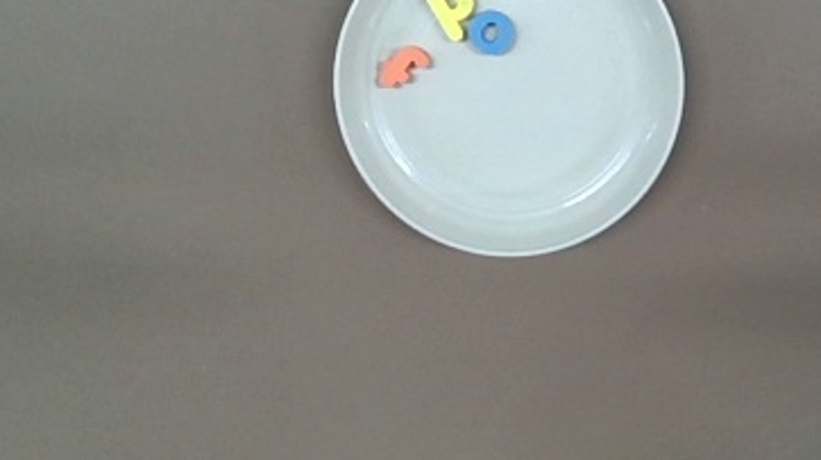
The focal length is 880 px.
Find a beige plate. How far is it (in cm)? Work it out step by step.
Location: (531, 150)
Opposite edges: (334, 83), (683, 83)
Span in pixels = 683 - 334 = 349 px
Physical span: about 19.8 cm
Depth = focal length * physical span / span in pixels = 880 * 19.8 / 349 = 49.9 cm
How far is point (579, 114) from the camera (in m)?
0.519
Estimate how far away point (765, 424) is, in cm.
57.2
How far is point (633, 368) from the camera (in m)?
0.564
